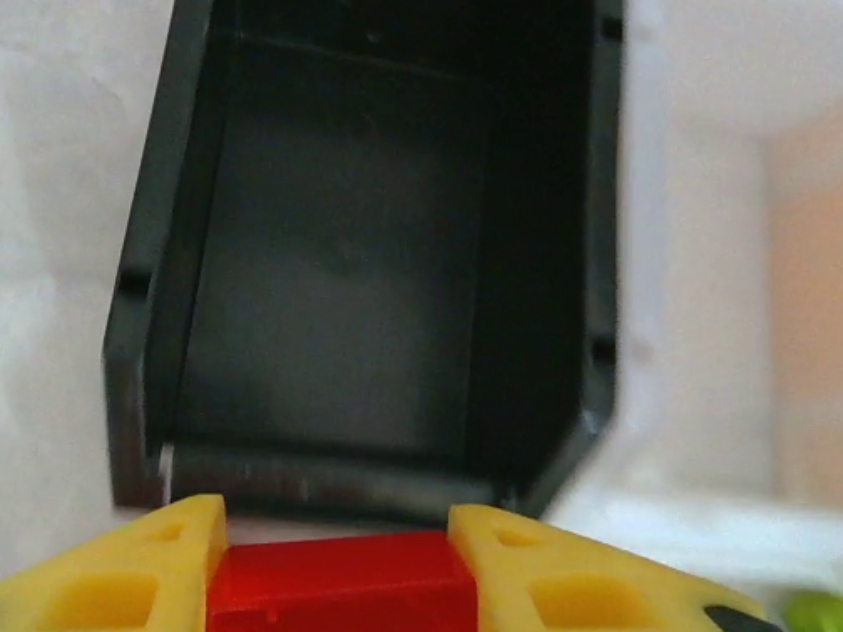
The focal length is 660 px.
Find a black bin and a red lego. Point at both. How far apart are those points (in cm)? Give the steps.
Black bin: at (360, 326), depth ≈ 23.0 cm
Red lego: at (353, 614), depth ≈ 6.5 cm
Gap across the image ≈ 2.1 cm
Depth gap = 23.0 - 6.5 = 16.5 cm
Distance = √(gap across the image² + depth gap²) = √(2.1² + 16.5²) = 16.6 cm
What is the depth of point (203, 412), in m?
0.22
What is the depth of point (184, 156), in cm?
15.6
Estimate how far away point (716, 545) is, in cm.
19.7
